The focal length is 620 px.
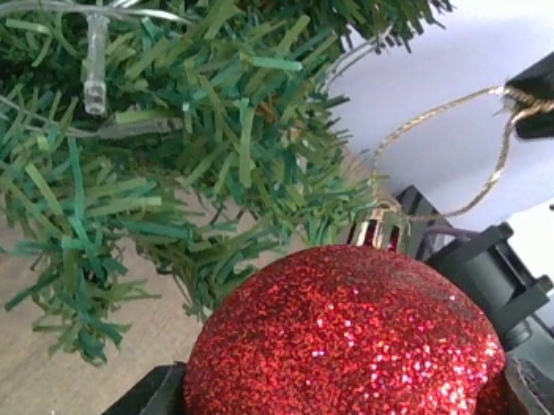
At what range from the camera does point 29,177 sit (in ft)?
0.480

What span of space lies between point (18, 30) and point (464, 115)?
0.650 metres

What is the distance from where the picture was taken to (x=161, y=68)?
0.142 m

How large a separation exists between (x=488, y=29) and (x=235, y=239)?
24.56 inches

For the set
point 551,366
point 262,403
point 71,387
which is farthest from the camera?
point 551,366

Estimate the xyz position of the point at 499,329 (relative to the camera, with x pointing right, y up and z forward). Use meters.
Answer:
(0.157, -0.086, 0.427)

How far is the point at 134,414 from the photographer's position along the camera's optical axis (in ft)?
0.251

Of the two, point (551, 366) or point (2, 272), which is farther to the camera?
point (551, 366)

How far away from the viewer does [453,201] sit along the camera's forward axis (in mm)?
794

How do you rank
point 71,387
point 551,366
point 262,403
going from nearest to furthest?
1. point 262,403
2. point 71,387
3. point 551,366

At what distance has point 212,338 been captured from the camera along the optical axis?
8.3cm

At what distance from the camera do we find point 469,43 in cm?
70.3

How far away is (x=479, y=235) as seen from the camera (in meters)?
0.444

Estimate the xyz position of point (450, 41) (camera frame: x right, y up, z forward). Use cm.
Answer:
(20.6, 19.7, 70.9)

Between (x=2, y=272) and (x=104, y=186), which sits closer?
(x=104, y=186)

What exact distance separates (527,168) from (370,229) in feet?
2.328

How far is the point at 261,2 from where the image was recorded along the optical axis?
0.204m

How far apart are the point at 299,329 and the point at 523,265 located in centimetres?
39.9

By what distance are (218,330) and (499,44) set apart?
697 mm

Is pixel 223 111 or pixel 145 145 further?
pixel 145 145

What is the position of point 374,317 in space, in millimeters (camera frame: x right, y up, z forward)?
(12, -14, 78)

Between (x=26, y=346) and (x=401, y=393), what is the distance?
30.8cm

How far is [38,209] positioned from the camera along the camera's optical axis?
139 mm
